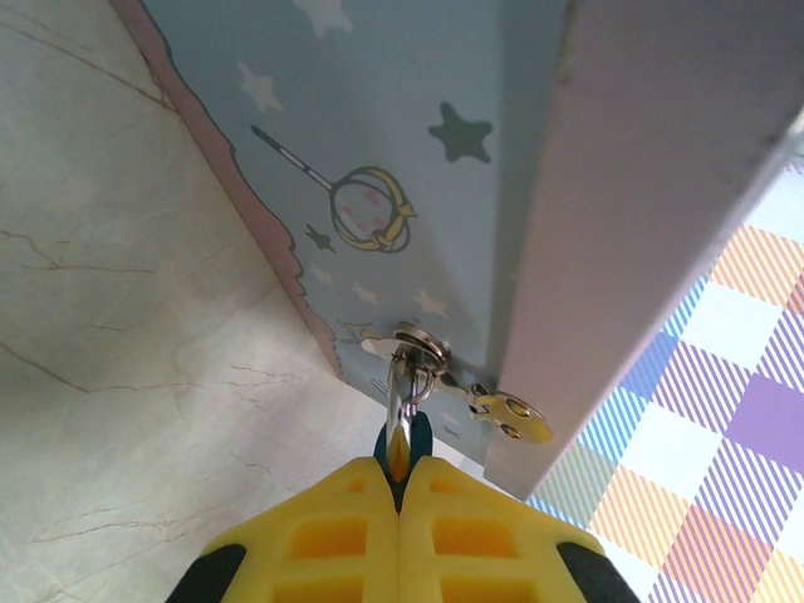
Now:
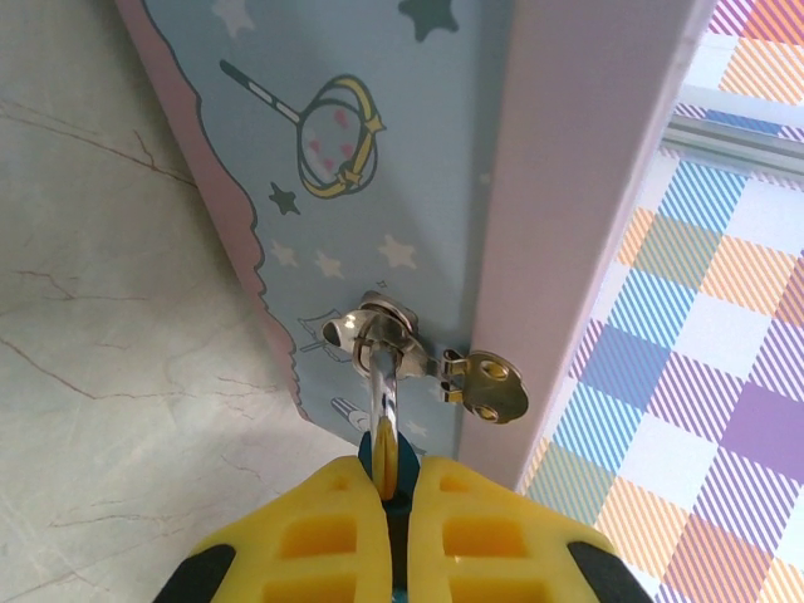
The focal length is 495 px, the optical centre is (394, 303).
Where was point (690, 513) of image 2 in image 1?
[691, 503]
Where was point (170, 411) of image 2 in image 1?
[176, 404]
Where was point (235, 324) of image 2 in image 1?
[253, 304]
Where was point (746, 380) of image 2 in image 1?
[754, 371]
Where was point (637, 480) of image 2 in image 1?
[639, 469]
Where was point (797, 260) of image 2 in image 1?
out of view
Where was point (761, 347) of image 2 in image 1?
[771, 338]
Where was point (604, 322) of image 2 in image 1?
hidden
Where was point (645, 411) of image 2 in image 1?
[649, 400]
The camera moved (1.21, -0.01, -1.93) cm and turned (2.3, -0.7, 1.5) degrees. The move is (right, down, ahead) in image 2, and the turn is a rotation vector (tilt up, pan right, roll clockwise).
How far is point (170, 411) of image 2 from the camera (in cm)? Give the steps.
In image 1: (176, 404)
Lens distortion: small
With the camera's turn undone = (176, 404) rotated by (-2.3, 0.7, -1.5) degrees = (184, 430)
Parallax in y = 430 - 411 = 19 px
Pixels from centre = 430 - 303 = 127 px
Depth = (focal length · move down - pixels from centre · move ahead) / parallax = (495 · (-0.01) - 127 · (-1.93)) / 19 = (-4.95 - (-245.11)) / 19 = 240.16 / 19 = 12.6 cm
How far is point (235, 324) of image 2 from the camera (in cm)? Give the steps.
In image 1: (253, 304)
Lens distortion: small
With the camera's turn undone = (253, 304) rotated by (-2.3, 0.7, -1.5) degrees = (260, 327)
Parallax in x = 260 - 235 = 25 px
Pixels from centre = 260 - 394 = -134 px
Depth = (focal length · move right - pixels from centre · move ahead) / parallax = (495 · 1.21 - (-134) · (-1.93)) / 25 = (598.95 - 258.62) / 25 = 340.33 / 25 = 13.6 cm
